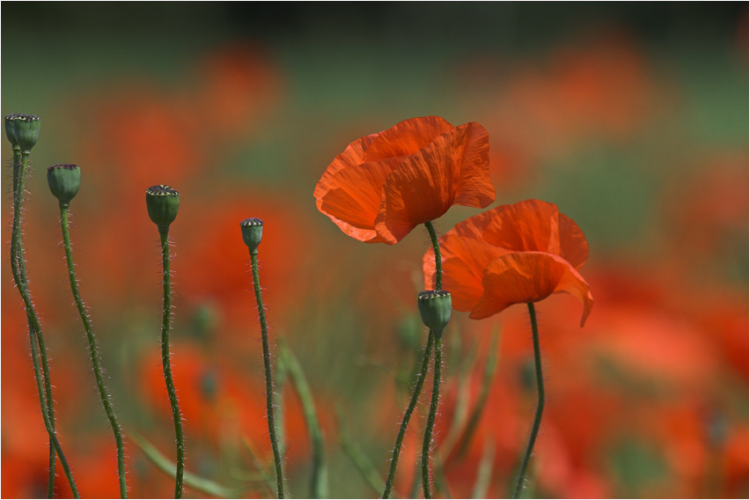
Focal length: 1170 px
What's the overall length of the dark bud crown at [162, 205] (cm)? close to 1.6 centimeters
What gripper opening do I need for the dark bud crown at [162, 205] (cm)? About 1.1 centimeters.
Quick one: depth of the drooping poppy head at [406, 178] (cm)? Roughly 42.5 centimeters from the viewpoint.
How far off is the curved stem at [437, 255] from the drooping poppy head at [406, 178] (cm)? Around 3.5 centimeters.
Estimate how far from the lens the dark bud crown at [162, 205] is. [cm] The dark bud crown at [162, 205] sits about 38.5 centimeters away.
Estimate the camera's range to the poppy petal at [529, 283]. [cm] It's roughly 44.9 centimeters from the lens.
